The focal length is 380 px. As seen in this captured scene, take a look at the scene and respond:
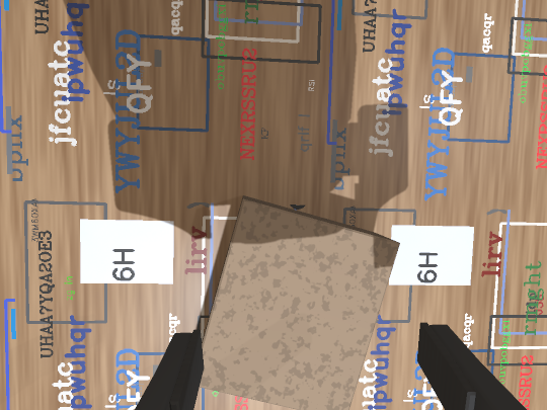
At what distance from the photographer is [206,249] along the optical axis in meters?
0.192

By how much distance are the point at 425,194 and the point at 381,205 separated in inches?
0.97

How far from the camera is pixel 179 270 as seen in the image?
19.2 centimetres

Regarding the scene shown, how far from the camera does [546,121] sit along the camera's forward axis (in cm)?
20.2

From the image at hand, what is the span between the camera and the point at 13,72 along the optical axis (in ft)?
0.587

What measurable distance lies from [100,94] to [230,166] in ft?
0.234

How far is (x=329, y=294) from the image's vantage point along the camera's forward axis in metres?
0.163

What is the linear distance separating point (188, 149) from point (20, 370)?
0.458 feet

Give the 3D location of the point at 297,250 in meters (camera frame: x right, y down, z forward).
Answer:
(0.010, 0.019, 0.161)

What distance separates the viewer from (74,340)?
19.0cm

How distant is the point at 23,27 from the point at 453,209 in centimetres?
23.1

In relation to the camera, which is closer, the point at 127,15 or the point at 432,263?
the point at 127,15

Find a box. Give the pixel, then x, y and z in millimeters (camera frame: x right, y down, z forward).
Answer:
[295,309], at (9, 45, 163)

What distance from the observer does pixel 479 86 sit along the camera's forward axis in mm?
198

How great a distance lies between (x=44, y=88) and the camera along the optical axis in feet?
0.592

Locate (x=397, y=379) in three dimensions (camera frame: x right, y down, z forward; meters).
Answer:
(0.068, 0.095, 0.206)
